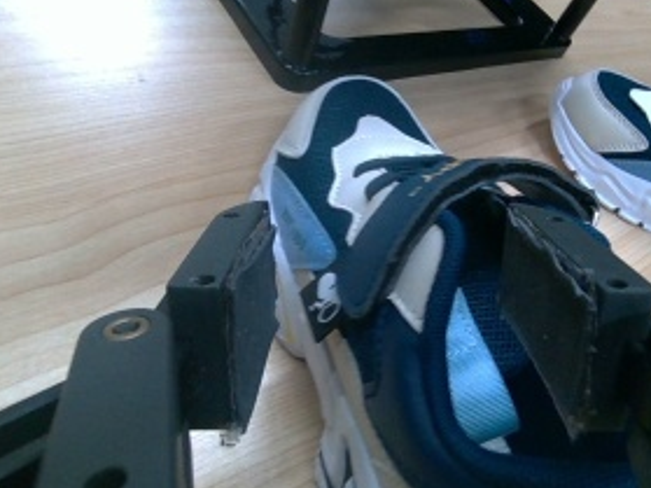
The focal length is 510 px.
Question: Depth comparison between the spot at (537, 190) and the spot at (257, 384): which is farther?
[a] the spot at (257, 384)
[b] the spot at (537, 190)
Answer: b

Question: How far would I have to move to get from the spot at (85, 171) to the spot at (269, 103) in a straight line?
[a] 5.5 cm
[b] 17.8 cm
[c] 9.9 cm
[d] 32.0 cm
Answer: c

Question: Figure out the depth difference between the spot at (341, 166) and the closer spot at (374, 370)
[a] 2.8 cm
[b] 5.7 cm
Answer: b

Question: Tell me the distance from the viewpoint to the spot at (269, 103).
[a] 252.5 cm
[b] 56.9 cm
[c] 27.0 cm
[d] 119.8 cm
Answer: c

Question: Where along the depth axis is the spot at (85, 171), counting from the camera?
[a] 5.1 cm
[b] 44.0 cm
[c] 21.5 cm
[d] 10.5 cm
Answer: c

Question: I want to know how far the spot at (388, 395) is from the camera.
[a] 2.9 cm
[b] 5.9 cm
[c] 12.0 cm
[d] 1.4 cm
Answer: c

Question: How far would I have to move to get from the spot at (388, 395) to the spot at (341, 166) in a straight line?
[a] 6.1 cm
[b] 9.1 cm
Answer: b

